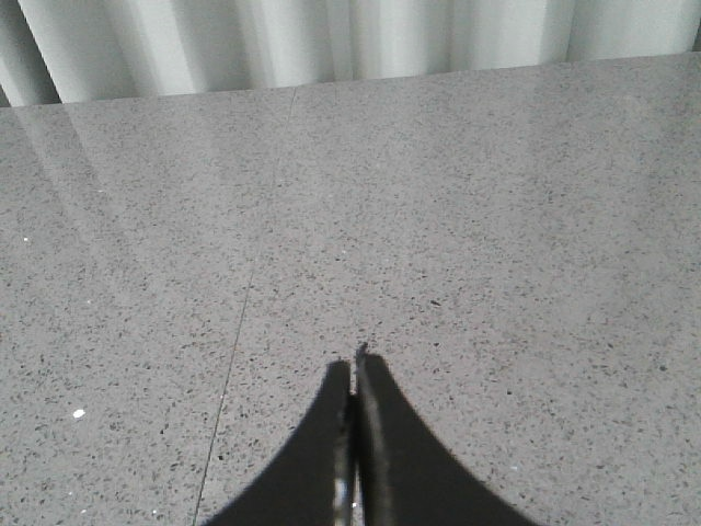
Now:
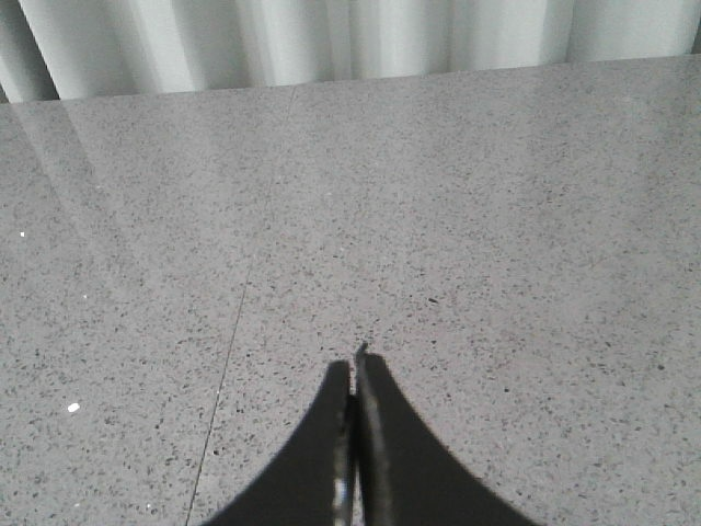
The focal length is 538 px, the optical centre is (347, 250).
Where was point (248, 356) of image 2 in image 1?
[251, 360]
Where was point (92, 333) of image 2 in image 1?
[96, 338]
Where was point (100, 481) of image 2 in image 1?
[106, 487]
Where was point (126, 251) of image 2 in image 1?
[129, 255]
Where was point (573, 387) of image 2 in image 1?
[575, 389]
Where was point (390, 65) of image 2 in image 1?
[390, 65]
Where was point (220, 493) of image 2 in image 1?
[225, 498]
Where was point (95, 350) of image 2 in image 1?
[100, 355]
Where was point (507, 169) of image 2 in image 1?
[508, 169]
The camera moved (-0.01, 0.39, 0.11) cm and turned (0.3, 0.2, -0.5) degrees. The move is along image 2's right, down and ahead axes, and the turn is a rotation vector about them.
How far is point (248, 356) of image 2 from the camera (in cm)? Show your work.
Same point in image 1: (251, 360)
Lens distortion: small
Without the rotation = (251, 360) rotated by (-0.3, -0.2, 0.5) degrees = (248, 362)
Shift in y = 362 − 356 = 6 px, too small to triangulate
Estimated depth ≈ 31.8 cm
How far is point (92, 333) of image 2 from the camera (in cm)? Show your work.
Same point in image 1: (96, 338)
Lens distortion: small
Without the rotation = (96, 338) rotated by (-0.3, -0.2, 0.5) degrees = (93, 339)
Shift in y = 339 − 333 = 6 px, too small to triangulate
Estimated depth ≈ 34.3 cm
